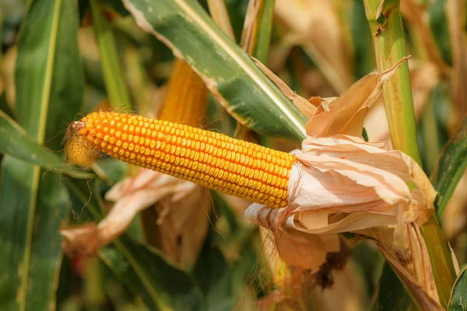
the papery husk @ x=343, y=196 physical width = 7.4 centimetres
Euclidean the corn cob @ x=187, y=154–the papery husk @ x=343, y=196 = 12.2 centimetres
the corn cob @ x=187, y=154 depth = 51.2 centimetres
